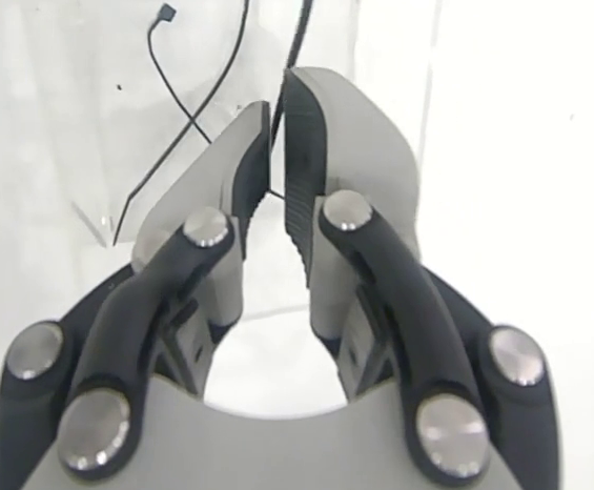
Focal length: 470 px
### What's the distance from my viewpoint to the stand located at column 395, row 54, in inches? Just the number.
5.9

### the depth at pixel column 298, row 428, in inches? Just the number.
2.9

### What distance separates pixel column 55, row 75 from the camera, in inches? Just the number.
4.9

